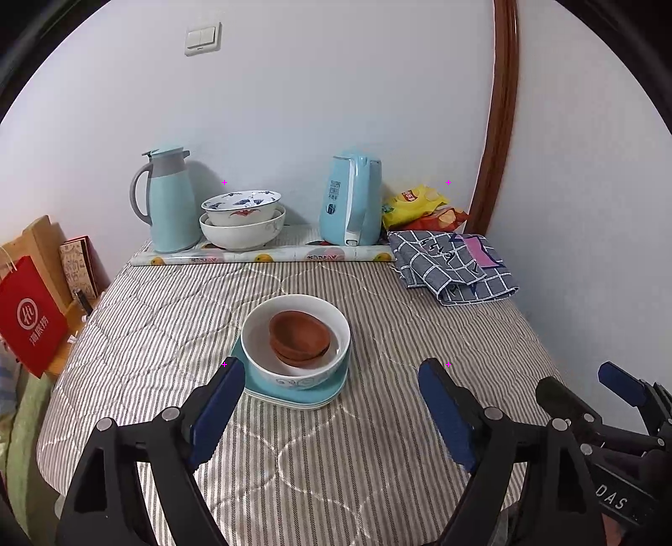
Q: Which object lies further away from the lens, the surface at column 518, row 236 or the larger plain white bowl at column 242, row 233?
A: the surface at column 518, row 236
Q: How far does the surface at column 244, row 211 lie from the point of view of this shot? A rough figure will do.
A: 46 cm
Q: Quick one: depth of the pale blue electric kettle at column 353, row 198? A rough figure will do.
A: 45 cm
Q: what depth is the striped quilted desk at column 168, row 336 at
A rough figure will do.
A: 34 cm
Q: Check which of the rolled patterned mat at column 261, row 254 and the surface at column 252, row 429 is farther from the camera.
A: the rolled patterned mat at column 261, row 254
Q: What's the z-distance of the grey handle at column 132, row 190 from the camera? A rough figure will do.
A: 40 cm
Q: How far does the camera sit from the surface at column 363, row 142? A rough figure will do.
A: 57 cm
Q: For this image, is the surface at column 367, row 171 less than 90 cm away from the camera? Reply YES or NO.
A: YES
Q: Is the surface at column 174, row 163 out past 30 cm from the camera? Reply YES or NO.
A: YES
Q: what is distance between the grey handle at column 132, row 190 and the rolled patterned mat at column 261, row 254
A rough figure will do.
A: 33 cm
